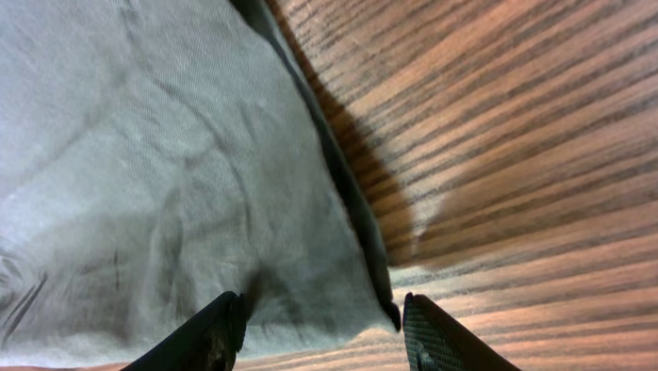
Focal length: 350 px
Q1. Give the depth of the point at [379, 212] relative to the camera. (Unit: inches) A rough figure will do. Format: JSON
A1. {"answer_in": 4}

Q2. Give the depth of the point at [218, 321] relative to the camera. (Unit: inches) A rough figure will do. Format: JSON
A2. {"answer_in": 3}

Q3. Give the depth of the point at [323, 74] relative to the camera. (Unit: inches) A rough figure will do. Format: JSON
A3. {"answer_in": 3}

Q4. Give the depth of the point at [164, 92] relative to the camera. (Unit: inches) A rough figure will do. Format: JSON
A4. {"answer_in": 4}

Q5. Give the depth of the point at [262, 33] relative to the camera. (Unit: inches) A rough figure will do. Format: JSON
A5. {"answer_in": 3}

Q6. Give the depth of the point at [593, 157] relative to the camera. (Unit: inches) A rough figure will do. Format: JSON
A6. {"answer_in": 3}

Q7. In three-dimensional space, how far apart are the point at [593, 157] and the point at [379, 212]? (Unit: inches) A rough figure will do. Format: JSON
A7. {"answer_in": 2}

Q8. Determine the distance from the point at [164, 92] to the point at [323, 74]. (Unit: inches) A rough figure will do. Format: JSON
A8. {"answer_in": 2}

